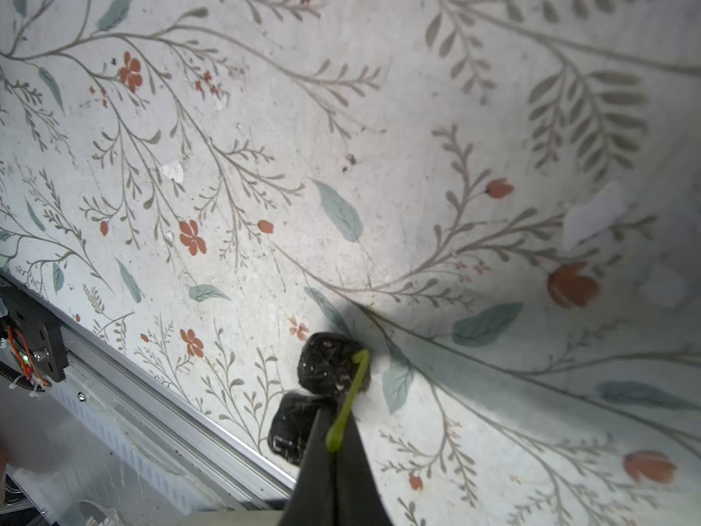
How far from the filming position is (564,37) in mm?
71

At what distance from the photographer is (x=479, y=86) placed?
0.263 ft

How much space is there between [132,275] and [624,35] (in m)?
0.230

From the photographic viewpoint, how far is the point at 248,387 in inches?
6.35

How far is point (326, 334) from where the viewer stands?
4.67 inches

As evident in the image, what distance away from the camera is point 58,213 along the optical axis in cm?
19.1

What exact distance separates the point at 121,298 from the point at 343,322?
165 mm

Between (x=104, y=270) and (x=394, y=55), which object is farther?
(x=104, y=270)

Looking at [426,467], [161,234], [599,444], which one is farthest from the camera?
[161,234]

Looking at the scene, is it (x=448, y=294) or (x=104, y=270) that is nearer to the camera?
(x=448, y=294)

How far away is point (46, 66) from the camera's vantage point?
5.92 inches

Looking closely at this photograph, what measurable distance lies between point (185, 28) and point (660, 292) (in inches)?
6.82

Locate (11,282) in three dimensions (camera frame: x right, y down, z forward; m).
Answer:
(-0.327, 0.018, 0.268)

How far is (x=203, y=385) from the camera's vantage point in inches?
7.07

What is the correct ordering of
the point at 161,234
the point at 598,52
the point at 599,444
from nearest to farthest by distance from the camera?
the point at 598,52 < the point at 599,444 < the point at 161,234

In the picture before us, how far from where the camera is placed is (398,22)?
83 millimetres

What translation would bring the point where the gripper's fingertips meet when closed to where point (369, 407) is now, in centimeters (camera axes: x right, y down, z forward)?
(1.3, 1.0, 3.4)

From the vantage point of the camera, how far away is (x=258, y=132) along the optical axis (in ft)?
0.365

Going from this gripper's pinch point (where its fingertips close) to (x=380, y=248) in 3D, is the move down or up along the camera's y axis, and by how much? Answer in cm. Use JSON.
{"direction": "up", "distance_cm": 5.3}

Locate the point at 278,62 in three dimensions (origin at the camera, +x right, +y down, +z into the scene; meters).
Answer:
(-0.025, -0.065, 0.100)

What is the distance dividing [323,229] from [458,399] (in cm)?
7.7

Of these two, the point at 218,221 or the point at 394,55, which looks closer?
the point at 394,55

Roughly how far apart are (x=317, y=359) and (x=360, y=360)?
0.016 metres

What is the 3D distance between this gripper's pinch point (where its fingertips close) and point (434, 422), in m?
0.045

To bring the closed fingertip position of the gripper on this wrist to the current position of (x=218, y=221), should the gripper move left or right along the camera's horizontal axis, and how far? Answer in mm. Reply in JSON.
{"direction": "left", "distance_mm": 55}

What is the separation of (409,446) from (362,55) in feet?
0.452

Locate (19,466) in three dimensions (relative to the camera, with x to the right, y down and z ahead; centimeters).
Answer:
(-59.1, 34.1, 50.3)
